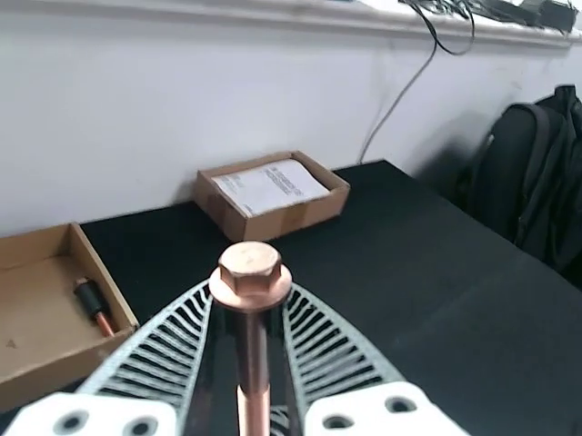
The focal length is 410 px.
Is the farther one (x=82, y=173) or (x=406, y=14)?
(x=406, y=14)

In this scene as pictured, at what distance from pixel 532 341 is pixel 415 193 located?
311mm

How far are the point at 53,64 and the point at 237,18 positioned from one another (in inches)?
7.42

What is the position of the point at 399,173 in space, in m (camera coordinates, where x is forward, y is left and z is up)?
(0.793, -0.224, 0.074)

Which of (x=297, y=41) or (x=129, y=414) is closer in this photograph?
(x=129, y=414)

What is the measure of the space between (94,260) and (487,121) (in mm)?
984

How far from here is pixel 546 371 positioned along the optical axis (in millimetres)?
461

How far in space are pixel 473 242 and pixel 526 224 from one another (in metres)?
0.397

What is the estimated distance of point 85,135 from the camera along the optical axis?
423 mm

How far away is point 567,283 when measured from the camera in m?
0.618

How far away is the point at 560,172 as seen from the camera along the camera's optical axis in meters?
0.974

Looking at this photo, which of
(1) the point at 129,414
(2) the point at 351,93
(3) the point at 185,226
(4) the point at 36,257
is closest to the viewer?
(1) the point at 129,414

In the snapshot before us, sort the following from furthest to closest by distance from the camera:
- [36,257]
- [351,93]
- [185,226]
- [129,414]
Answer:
1. [351,93]
2. [185,226]
3. [36,257]
4. [129,414]

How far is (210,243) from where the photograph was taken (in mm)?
496

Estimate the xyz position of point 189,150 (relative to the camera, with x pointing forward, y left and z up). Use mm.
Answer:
(504, 114, 75)

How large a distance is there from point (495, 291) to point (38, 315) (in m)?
0.539

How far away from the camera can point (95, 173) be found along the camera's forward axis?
0.450 m

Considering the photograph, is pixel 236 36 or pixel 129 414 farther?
pixel 236 36

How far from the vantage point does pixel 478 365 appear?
44.4 centimetres

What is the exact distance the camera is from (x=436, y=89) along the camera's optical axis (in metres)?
0.794

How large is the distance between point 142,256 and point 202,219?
0.325 ft

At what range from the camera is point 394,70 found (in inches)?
26.63

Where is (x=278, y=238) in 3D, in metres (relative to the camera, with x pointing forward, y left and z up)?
(0.530, 0.006, -0.034)
